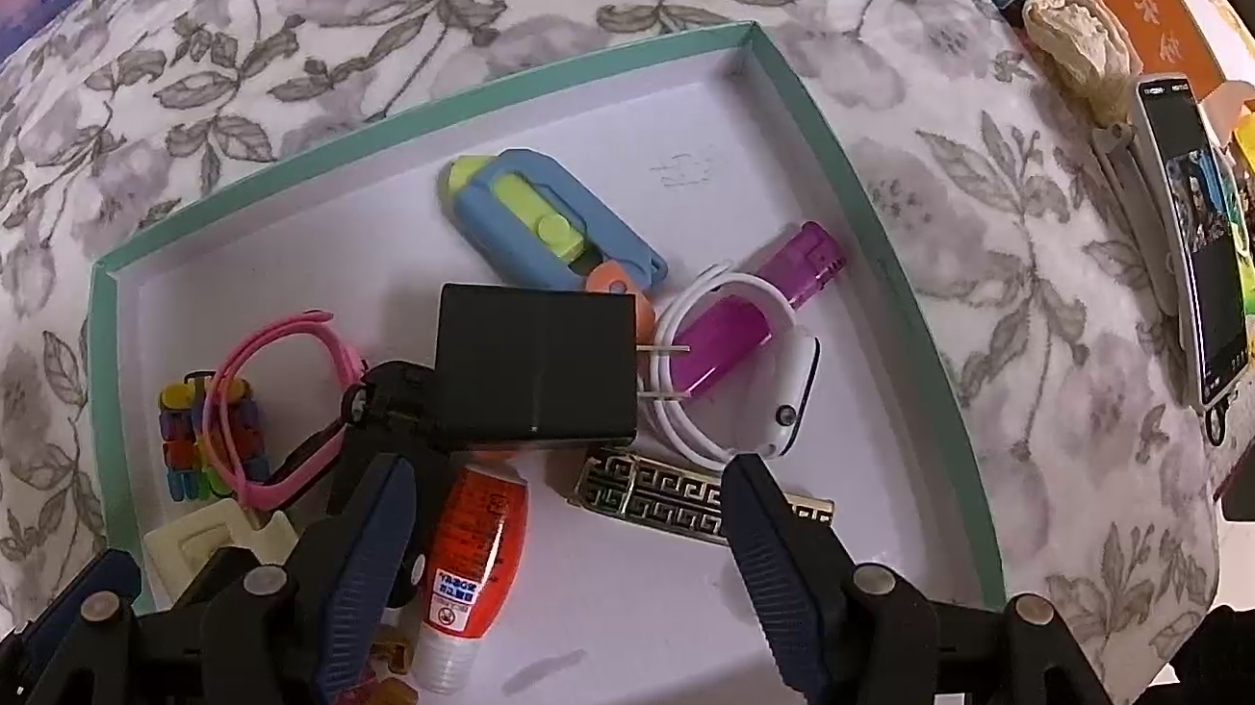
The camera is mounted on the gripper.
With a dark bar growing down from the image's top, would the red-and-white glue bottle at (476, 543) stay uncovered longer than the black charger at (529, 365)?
Yes
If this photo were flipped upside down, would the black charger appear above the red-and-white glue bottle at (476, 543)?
No
